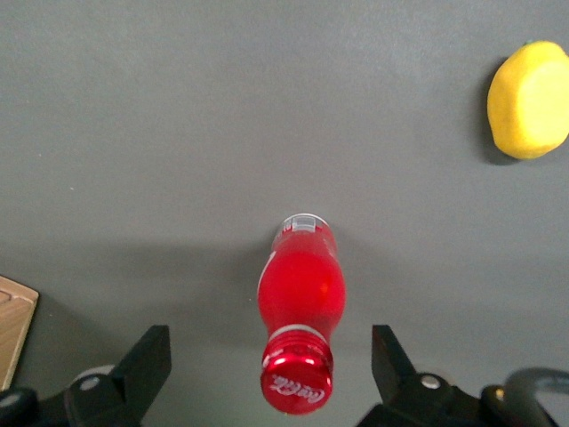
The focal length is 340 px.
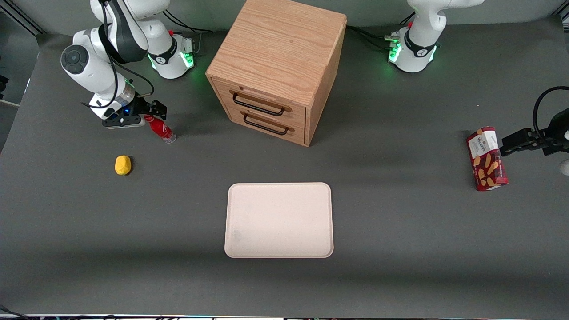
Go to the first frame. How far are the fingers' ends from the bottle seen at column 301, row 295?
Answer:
2.3 centimeters
